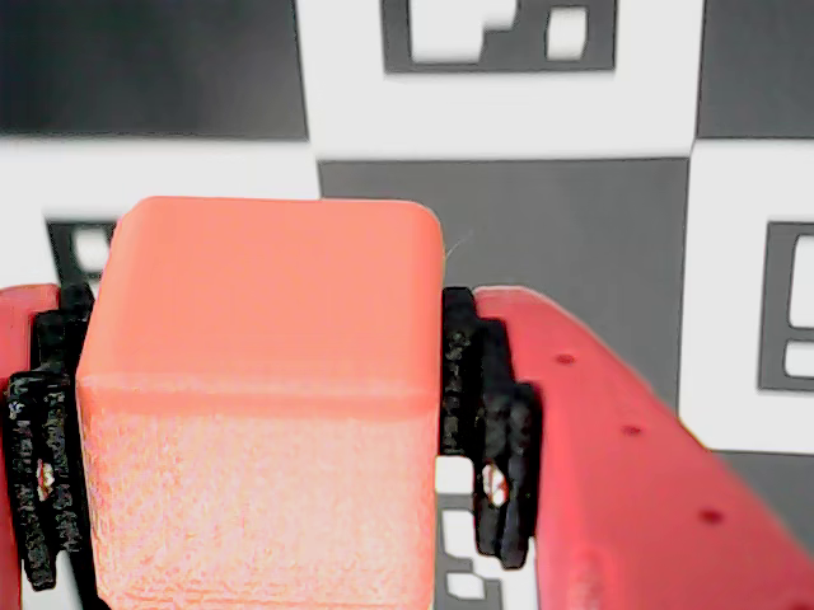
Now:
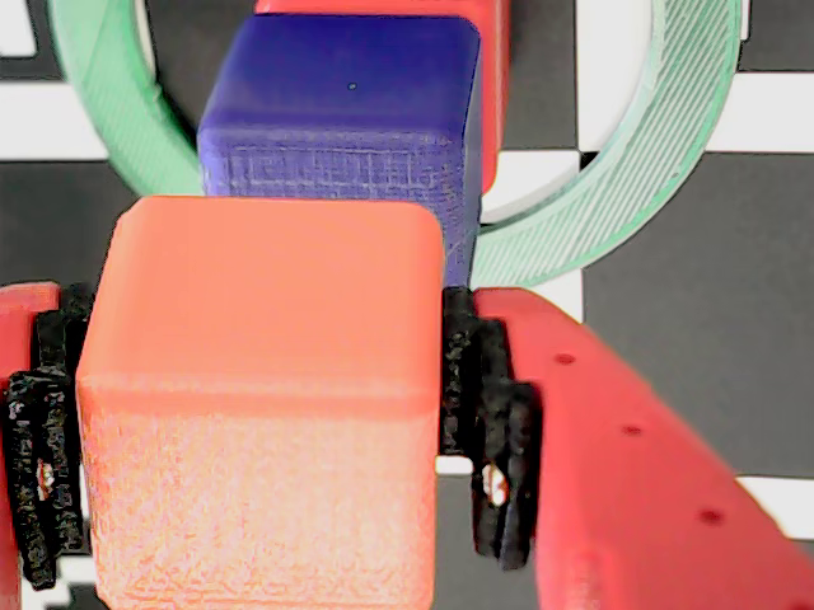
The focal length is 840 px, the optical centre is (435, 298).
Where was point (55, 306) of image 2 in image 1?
on the gripper
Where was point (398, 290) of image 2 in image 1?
moved
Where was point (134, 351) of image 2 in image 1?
moved
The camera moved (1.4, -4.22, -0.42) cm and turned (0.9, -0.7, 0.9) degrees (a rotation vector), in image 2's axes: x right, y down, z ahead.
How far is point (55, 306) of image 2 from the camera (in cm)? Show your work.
In image 1: it moves with the camera, so can't triangulate
Depth ≈ 11.7 cm
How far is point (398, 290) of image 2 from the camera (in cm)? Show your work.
In image 1: it moved, so can't triangulate
Depth ≈ 10.9 cm
